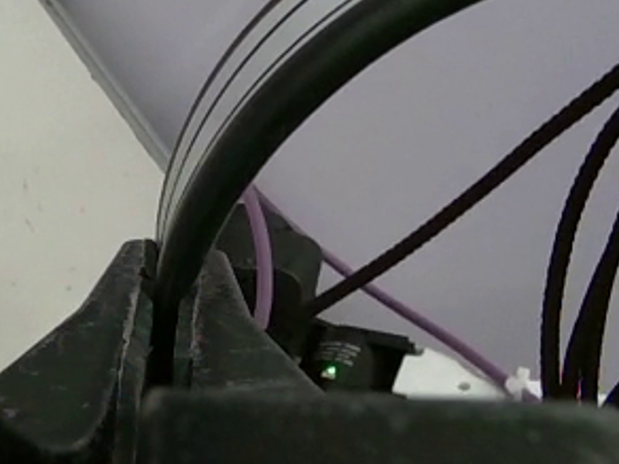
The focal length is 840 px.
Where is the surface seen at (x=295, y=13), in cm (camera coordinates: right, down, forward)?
(-0.2, -3.1, 11.7)

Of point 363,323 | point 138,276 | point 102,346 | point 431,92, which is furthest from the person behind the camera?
point 363,323

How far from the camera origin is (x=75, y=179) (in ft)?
2.60

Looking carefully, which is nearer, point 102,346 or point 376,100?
point 102,346

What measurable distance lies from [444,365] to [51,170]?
45.3cm

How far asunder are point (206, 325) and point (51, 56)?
825mm

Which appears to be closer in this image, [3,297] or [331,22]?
[331,22]

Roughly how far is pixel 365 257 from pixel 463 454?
2.773 feet

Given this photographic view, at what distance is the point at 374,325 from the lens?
0.90m

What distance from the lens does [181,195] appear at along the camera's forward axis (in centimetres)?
11.6

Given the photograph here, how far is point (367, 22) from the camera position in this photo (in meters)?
0.10

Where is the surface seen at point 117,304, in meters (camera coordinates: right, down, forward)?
(-0.026, 0.010, 0.111)

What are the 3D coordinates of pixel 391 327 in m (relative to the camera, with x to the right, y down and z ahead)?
(0.083, 0.098, 0.894)

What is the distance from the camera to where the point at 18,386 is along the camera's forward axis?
0.08 meters

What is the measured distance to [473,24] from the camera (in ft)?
2.45

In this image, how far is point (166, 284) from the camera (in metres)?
0.12

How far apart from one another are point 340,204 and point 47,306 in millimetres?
322

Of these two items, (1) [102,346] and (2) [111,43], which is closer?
(1) [102,346]

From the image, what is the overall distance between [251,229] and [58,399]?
1.226 feet

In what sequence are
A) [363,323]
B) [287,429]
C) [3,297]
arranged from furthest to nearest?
1. [363,323]
2. [3,297]
3. [287,429]

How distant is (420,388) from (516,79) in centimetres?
36.5

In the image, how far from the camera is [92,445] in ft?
0.21

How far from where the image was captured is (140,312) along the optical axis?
4.38 inches
